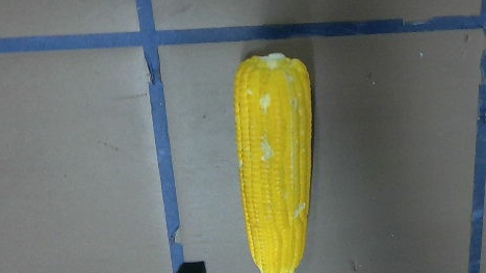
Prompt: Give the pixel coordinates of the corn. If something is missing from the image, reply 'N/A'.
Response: [274, 170]

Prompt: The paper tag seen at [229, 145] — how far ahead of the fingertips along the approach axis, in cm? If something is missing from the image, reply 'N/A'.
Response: N/A

